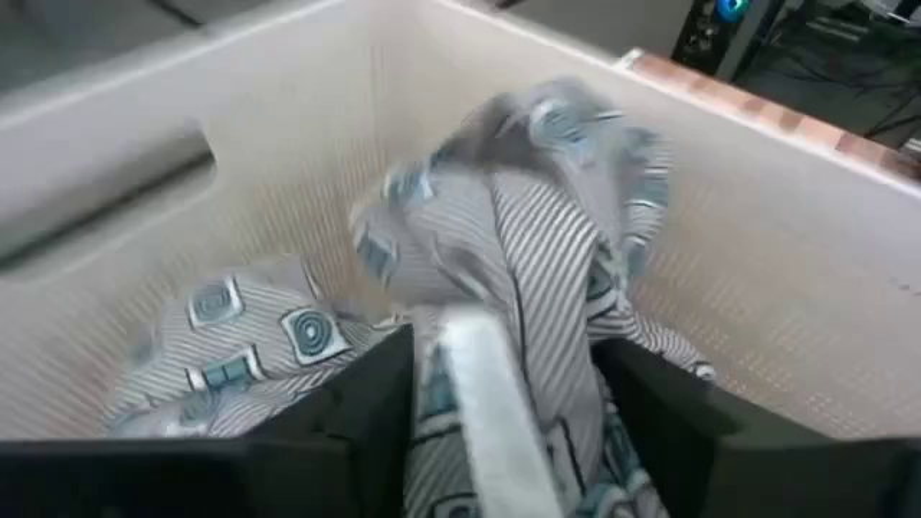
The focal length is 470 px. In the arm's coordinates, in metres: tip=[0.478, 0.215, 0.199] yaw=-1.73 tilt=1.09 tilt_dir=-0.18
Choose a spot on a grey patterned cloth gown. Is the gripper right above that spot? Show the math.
Grey patterned cloth gown: pixel (533, 274)
Where the gripper would land: (506, 344)
Gap right in the picture ~ 0.004 m
Gap up in the picture ~ 0.005 m
Picture right, in the arm's axes = (cos(yaw), sin(yaw)) = (cos(-1.73), sin(-1.73)) = (-0.159, -0.987)
Picture up, in the arm's axes = (-sin(yaw), cos(yaw)) = (0.987, -0.159)
Move = gap right * picture right + gap up * picture up = 0.004 * (-0.159, -0.987) + 0.005 * (0.987, -0.159) = (0.004, -0.005) m
Goal = tip + move = (0.478, 0.215) + (0.004, -0.005) = (0.482, 0.210) m
Distance to move = sqrt(0.004**2 + (-0.005)**2) = 0.006 m
Lined up (within 0.02 m)? 0.006 < 0.02, so yes
